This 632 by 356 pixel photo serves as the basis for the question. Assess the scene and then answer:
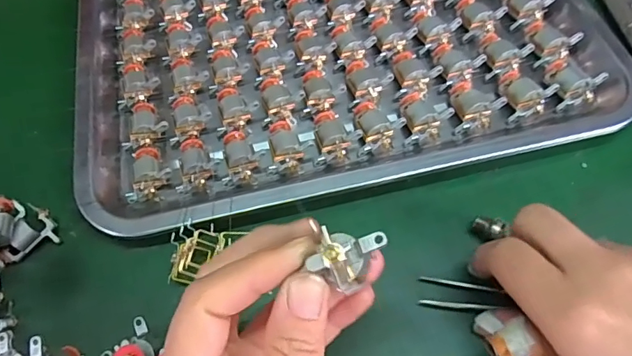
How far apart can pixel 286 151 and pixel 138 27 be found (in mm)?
160

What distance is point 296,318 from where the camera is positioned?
16.2 centimetres

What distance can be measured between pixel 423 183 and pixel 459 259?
1.99 inches

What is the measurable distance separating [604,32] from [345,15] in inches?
6.78

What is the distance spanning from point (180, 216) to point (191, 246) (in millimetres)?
20

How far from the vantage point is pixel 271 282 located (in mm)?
162

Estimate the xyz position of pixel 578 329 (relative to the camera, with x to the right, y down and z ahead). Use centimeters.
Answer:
(9.7, 5.6, 18.7)

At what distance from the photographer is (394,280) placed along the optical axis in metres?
0.259

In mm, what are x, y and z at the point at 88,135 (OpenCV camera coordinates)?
(-145, -27, 295)

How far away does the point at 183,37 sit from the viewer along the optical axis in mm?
333

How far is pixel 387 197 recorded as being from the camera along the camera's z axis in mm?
290

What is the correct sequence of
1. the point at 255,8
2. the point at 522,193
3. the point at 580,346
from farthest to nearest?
the point at 255,8 → the point at 522,193 → the point at 580,346

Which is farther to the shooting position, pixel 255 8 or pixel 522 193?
pixel 255 8

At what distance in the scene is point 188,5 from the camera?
345 millimetres

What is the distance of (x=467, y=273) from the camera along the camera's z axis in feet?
0.855

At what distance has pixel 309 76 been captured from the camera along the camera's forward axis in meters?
0.318

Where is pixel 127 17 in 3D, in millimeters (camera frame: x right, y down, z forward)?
(-141, -119, 343)

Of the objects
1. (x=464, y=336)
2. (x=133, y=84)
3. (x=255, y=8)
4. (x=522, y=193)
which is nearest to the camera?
(x=464, y=336)

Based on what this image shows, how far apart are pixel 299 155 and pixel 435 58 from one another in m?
0.119

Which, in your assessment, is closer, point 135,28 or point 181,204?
point 181,204

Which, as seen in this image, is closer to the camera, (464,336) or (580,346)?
(580,346)

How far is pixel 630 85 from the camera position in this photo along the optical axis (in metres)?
0.300

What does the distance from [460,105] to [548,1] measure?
0.367 feet
